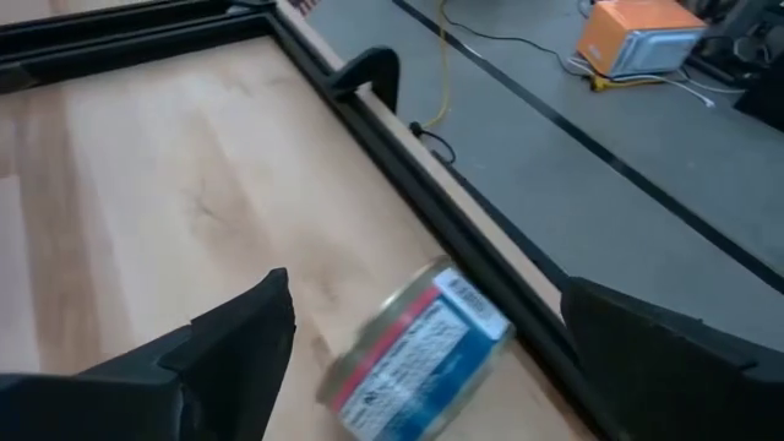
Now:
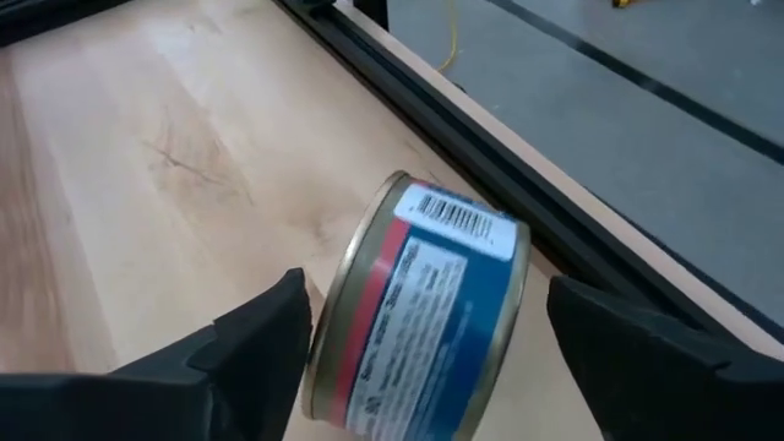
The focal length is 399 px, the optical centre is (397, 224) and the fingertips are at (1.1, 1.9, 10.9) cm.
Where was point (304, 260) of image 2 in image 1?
[312, 311]
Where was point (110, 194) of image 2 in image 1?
[148, 232]
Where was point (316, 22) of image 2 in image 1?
[340, 105]
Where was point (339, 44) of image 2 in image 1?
[357, 126]
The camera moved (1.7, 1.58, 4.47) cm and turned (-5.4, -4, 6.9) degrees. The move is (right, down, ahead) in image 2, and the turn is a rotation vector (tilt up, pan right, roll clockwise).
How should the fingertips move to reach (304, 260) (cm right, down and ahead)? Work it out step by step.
Same point in image 1: (312, 311)
Lens distortion: small
With the camera's turn undone = (312, 311) rotated by (5.4, 4, -6.9) degrees = (350, 279)
Parallax in x = 350 - 304 = 46 px
Pixels from centre = 350 - 397 = -47 px
Depth = (focal length * move right - pixels from centre * move ahead) / parallax = (399 * 1.7 - (-47) * 4.47) / 46 = (678.3 - (-210.09)) / 46 = 888.39 / 46 = 19.3 cm
Right of the camera = (x - centre x) * depth / focal length = (304 - 397) * 19.3 / 399 = -4.5 cm
Down from the camera = (y - centre y) * depth / focal length = (260 - 224) * 19.3 / 399 = 1.7 cm
From the fingertips = (right, down, depth) - fingertips = (-4.5, 1.7, 19.3) - (1.1, 1.9, 10.9) = (-5.6, -0.2, 8.4) cm
Between the fingers? no
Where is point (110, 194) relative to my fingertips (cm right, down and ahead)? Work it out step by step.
Same point in image 1: (148, 232)
Lens distortion: small
With the camera's turn undone = (148, 232) rotated by (5.4, 4, -6.9) degrees = (186, 222)
Parallax in x = 186 - 110 = 76 px
Pixels from centre = 186 - 397 = -211 px
Depth = (focal length * move right - pixels from centre * move ahead) / parallax = (399 * 1.7 - (-211) * 4.47) / 76 = (678.3 - (-943.17)) / 76 = 1621.47 / 76 = 21.3 cm
Right of the camera ~ -15.5 cm
Down from the camera ~ -1.6 cm
From the fingertips = (right, down, depth) - fingertips = (-15.5, -1.6, 21.3) - (1.1, 1.9, 10.9) = (-16.6, -3.5, 10.4) cm
Between the fingers? no
